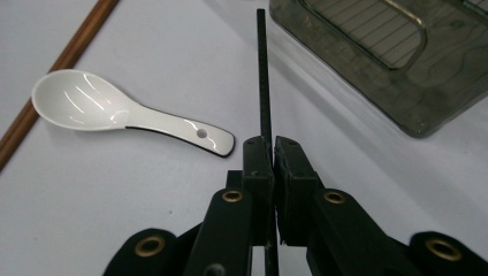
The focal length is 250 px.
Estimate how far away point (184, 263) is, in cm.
6.0
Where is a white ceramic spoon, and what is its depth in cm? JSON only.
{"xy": [116, 112], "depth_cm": 16.0}
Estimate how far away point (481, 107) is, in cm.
15.7
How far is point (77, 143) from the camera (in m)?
0.169
